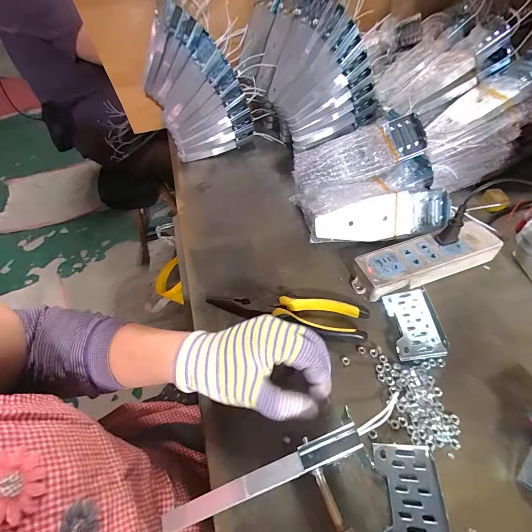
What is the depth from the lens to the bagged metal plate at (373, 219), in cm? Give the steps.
Edges: (313, 228), (450, 205)
Physical span parallel to the image plane ≈ 19.4 cm
Span in the image = √((450 − 313)² + (228 − 205)²) = 139 px
Focal length ≈ 290 px
Distance from the camera = focal length × physical span / span in the image = 290 × 19.4 / 139 = 40.5 cm
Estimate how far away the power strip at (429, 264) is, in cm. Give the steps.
Edges: (363, 283), (497, 234)
Physical span parallel to the image plane ≈ 18.3 cm
Span in the image = √((497 − 363)² + (283 − 234)²) = 143 px
Distance from the camera = focal length × physical span / span in the image = 290 × 18.3 / 143 = 37.1 cm
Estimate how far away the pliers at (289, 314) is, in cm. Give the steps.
Edges: (211, 304), (358, 328)
Physical span parallel to the image plane ≈ 17.8 cm
Span in the image = √((358 − 211)² + (328 − 304)²) = 149 px
Distance from the camera = focal length × physical span / span in the image = 290 × 17.8 / 149 = 34.6 cm
